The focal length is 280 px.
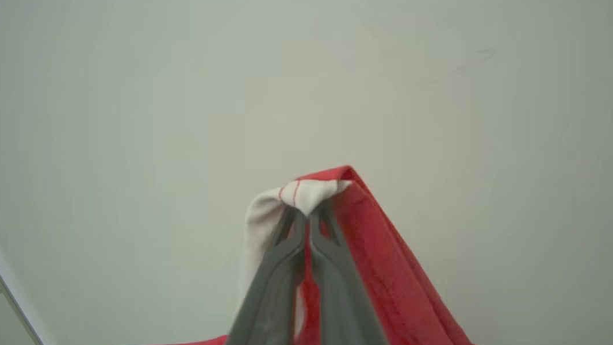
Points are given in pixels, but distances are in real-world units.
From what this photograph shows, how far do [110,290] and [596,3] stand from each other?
0.954m

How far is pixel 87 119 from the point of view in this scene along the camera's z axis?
548mm

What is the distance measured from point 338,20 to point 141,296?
0.643m

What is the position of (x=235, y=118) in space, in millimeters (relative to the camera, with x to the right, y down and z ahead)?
(-116, -89, 472)

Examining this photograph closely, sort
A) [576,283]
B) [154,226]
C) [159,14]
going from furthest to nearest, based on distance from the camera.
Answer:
[154,226], [159,14], [576,283]

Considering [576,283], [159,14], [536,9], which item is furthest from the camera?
[159,14]

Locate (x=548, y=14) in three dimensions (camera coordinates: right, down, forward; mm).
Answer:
(309, -202, 336)

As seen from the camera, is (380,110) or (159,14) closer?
(380,110)

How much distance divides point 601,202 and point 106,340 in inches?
38.15

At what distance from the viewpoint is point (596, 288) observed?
377 millimetres

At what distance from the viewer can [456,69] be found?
379 mm

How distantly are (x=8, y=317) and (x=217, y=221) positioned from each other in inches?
24.15

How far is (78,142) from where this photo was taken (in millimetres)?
565

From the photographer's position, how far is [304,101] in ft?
1.447

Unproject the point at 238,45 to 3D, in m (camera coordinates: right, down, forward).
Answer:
(-0.106, -0.201, 0.449)

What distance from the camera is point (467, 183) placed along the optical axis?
1.336 feet

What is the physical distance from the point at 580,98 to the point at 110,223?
814 mm

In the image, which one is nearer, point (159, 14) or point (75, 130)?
point (159, 14)

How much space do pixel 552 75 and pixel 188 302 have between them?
70.5 centimetres

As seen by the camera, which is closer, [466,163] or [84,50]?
[466,163]

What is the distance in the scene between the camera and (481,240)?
418 millimetres

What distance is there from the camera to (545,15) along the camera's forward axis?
0.337 meters

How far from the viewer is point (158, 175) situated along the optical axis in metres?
0.529
